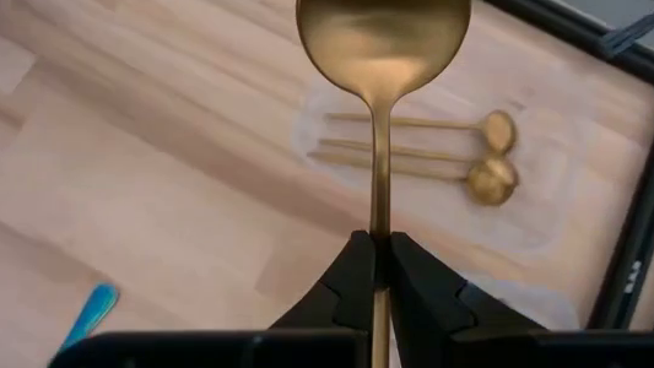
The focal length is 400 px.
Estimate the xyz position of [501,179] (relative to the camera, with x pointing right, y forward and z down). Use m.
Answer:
(0.146, 0.325, -0.004)

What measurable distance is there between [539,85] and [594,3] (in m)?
0.095

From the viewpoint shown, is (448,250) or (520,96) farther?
(520,96)

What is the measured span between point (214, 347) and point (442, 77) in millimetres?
370

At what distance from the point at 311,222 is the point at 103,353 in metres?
0.308

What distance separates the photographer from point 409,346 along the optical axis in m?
0.085

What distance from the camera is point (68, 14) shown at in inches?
14.68

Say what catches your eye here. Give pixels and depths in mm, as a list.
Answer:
- gold-spoon box (535, 221): 344 mm
- iridescent spoon (81, 317): 326 mm
- gold spoon (383, 30): 93 mm

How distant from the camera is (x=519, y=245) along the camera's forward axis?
13.41 inches

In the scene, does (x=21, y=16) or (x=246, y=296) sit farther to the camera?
(x=21, y=16)

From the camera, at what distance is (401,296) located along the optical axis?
0.089m

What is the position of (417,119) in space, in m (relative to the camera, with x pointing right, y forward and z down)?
(0.082, 0.355, -0.058)

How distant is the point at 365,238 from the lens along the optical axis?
100 millimetres

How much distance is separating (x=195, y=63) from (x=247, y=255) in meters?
0.180

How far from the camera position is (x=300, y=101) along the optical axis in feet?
1.187

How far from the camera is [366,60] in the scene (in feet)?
0.306

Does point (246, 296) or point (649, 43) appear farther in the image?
point (649, 43)

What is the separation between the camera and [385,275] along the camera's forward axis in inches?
3.98
